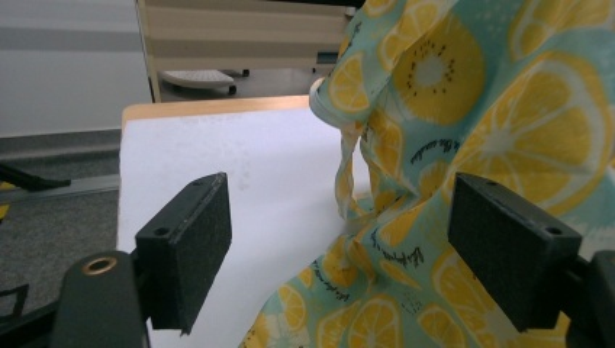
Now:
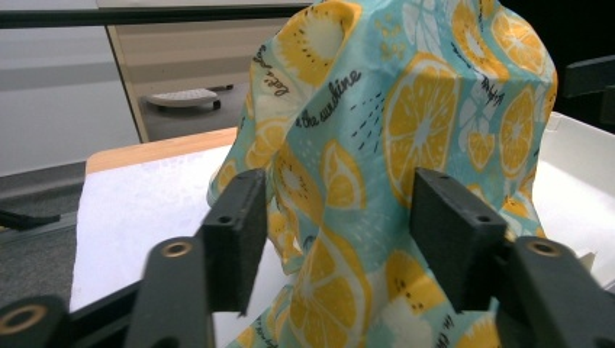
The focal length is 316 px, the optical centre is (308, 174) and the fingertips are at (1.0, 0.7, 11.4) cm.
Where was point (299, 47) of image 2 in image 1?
out of view
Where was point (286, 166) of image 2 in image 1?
[434, 50]
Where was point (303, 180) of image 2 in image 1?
[454, 65]
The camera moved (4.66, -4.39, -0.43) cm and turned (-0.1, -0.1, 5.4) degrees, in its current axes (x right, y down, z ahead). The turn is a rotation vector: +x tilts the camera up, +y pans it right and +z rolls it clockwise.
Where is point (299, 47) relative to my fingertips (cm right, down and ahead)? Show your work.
In image 1: out of view, so can't triangulate
Depth by eye ≈ 9.7 cm
Right of the camera = (x - centre x) * depth / focal length = (299 - 308) * 9.7 / 316 = -0.3 cm
Down from the camera = (y - centre y) * depth / focal length = (47 - 174) * 9.7 / 316 = -3.9 cm
Offset = (right, down, depth) - fingertips = (-0.3, -3.9, 9.7) - (1.0, 0.7, 11.4) = (-1.3, -4.6, -1.7) cm
Would closing now pinch that exact spot? no
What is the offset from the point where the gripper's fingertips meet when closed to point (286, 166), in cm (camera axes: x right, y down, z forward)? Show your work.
In image 1: (434, 50)
Lens distortion: small
With the camera's turn undone = (434, 50) rotated by (0.1, 0.1, -5.4) degrees = (422, 38)
Disparity in x = 422 - 286 = 136 px
Pixels from centre = 422 - 308 = 114 px
Depth = (focal length * move right - pixels from centre * move ahead) / disparity = (316 * 4.66 - 114 * (-0.43)) / 136 = (1472.56 - (-49.02)) / 136 = 1521.58 / 136 = 11.2 cm
Right of the camera = (x - centre x) * depth / focal length = (286 - 308) * 11.2 / 316 = -0.8 cm
Down from the camera = (y - centre y) * depth / focal length = (166 - 174) * 11.2 / 316 = -0.3 cm
Offset = (right, down, depth) - fingertips = (-0.8, -0.3, 11.2) - (1.0, 0.7, 11.4) = (-1.8, -1.0, -0.2) cm
Would closing now pinch that exact spot? maybe
